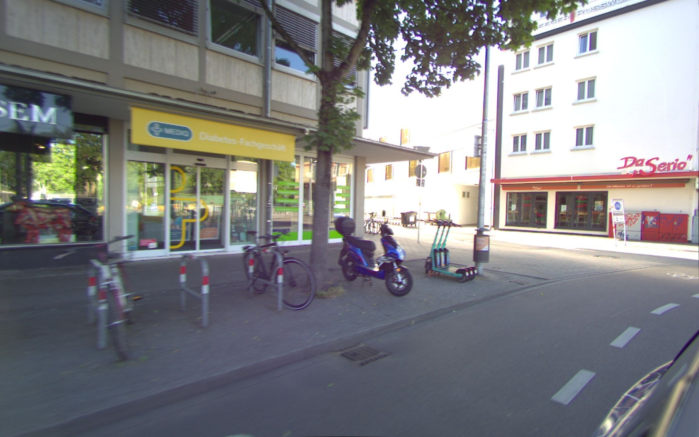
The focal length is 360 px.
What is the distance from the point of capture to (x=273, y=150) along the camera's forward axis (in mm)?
8494

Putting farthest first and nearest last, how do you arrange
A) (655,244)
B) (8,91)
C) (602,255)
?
(655,244), (602,255), (8,91)

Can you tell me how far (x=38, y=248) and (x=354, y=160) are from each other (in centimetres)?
865

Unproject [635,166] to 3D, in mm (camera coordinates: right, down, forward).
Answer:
(16566, -2593, 20570)

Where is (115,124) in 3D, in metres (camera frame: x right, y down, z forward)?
(-4.90, -1.84, 7.71)

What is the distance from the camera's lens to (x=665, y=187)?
1964 cm

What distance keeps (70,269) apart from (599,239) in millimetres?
21737

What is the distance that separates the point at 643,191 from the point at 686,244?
15.7 feet

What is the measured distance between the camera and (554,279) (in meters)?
7.70

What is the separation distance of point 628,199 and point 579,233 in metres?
3.11

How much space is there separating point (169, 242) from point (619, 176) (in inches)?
921

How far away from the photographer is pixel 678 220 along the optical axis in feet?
62.4

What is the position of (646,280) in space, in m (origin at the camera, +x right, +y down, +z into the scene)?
(6.31, 1.34, 7.57)

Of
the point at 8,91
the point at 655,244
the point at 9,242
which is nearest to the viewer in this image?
the point at 8,91

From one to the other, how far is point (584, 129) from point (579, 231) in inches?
243

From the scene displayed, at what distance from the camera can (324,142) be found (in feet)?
17.6

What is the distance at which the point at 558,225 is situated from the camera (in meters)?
23.6

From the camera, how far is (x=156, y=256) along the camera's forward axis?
8288mm

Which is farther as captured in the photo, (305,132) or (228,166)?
(228,166)

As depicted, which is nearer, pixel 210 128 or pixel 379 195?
pixel 210 128

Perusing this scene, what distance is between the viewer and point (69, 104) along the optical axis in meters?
5.98

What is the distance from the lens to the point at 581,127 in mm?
22896
